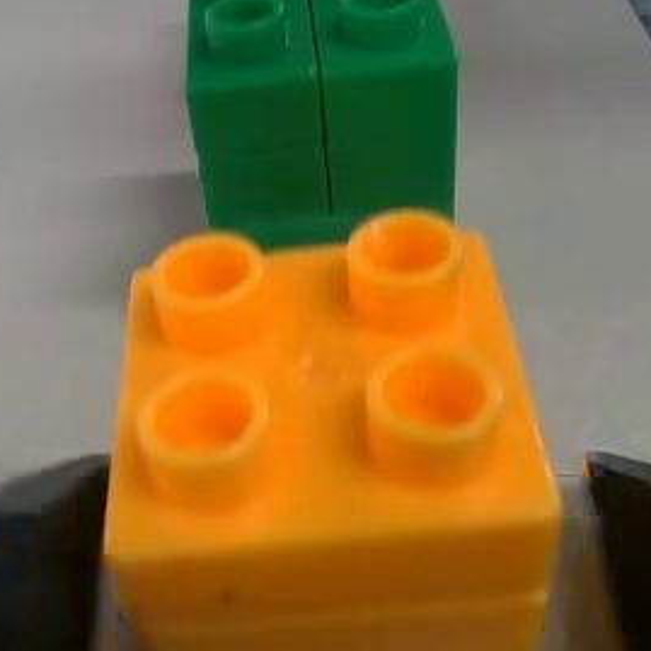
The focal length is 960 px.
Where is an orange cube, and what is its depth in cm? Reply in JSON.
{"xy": [335, 487], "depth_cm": 6.8}
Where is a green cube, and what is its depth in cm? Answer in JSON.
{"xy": [332, 71], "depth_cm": 10.4}
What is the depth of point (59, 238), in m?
0.142
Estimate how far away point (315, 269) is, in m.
0.089
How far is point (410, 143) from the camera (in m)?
0.111
